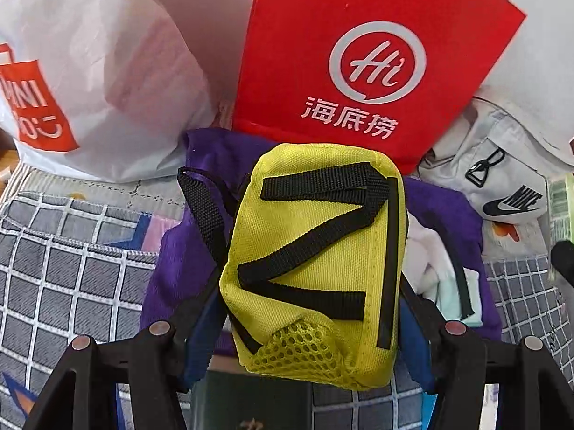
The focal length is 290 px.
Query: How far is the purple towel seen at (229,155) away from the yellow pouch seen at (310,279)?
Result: Approximately 8.1 inches.
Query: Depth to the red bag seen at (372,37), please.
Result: Depth: 7.9 inches.
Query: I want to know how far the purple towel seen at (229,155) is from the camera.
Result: Around 11.0 inches.
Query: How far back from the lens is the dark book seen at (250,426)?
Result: Its depth is about 5.2 inches.
